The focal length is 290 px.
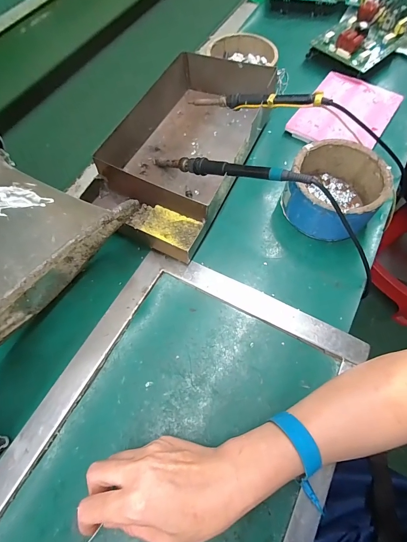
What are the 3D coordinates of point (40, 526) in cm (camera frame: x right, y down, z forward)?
(-15.4, 24.1, 26.5)

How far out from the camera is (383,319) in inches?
43.88

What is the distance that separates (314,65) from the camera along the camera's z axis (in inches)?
22.99

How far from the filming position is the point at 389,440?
24.0 cm

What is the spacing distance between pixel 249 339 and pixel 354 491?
0.261 meters

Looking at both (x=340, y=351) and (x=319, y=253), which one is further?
(x=319, y=253)

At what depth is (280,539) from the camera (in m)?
0.254

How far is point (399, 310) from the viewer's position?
109.2 centimetres

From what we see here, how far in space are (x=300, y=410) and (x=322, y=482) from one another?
0.263ft

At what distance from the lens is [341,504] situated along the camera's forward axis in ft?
1.177

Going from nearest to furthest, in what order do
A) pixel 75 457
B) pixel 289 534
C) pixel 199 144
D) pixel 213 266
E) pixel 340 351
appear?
pixel 289 534 → pixel 75 457 → pixel 340 351 → pixel 213 266 → pixel 199 144

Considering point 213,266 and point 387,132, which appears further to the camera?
point 387,132

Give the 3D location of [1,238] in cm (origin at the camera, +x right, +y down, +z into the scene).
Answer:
(-13.5, -2.2, 19.9)

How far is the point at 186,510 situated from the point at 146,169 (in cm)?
41.6

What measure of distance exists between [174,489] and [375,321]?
1.136 m

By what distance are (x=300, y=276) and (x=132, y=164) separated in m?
0.298

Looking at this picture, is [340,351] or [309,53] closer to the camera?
[340,351]

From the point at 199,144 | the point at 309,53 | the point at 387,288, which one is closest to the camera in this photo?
the point at 199,144

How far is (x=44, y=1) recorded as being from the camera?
2.437 feet

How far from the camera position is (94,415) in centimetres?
30.7

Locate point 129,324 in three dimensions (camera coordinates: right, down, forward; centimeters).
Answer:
(-8.9, 6.5, 35.0)

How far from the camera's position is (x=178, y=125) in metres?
0.493

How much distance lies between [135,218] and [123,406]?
232 millimetres
